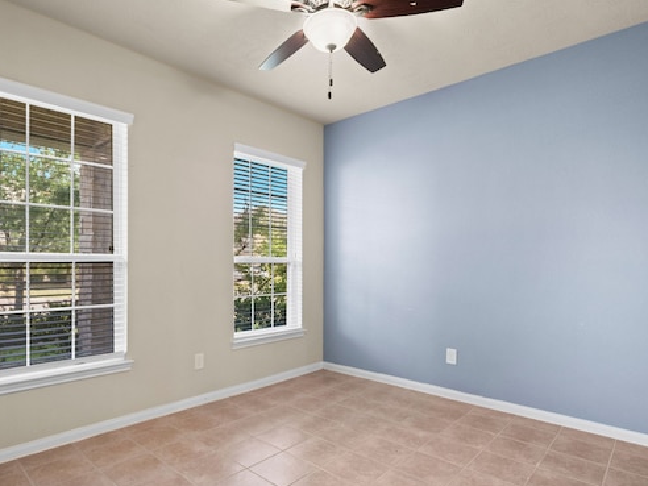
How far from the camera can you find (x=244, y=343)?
11.9ft

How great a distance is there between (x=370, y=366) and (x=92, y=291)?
265 centimetres

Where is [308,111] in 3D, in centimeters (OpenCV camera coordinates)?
(-16, -133, 416)

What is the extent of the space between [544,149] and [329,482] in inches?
109

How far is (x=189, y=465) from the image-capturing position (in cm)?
225

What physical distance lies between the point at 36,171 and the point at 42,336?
3.41ft

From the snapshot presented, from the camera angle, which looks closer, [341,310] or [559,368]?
[559,368]

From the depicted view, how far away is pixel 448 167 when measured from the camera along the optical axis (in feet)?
12.0

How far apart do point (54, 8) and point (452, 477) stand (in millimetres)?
3593

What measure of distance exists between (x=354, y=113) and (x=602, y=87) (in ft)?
6.89

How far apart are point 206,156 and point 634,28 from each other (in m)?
3.16

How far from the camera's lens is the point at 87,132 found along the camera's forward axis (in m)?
2.72

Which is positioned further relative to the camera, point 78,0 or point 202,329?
point 202,329

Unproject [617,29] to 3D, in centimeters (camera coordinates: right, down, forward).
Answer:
(195, -142, 286)

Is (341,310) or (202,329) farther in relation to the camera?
(341,310)

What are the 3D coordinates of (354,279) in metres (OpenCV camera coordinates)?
(0.32, 0.39, 4.27)

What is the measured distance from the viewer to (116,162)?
9.34 feet

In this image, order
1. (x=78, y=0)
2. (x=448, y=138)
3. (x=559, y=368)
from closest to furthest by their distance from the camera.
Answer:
(x=78, y=0) → (x=559, y=368) → (x=448, y=138)

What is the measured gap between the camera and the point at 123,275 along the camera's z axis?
2829mm

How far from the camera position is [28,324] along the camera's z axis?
2379 mm

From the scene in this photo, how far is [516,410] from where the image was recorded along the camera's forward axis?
125 inches

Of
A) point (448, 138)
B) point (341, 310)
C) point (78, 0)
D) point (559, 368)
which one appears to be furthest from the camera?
point (341, 310)

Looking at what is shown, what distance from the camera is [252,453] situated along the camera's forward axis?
2.42 meters
